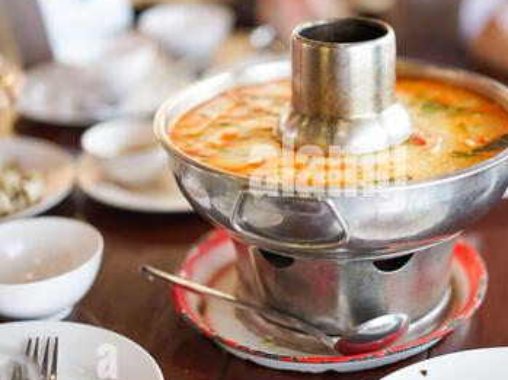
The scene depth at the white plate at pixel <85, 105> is 123.2 centimetres.
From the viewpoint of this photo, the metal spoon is 80.1 centimetres away.
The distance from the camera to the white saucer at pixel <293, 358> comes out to 79.0 centimetres.
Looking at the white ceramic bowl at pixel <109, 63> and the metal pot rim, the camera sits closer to the metal pot rim.
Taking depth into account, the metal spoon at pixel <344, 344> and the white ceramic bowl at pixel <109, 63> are 53.9 centimetres apart.
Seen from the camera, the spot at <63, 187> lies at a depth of 103.6 centimetres.
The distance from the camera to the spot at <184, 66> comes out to 134.5 centimetres.
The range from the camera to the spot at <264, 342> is 82.8 centimetres.
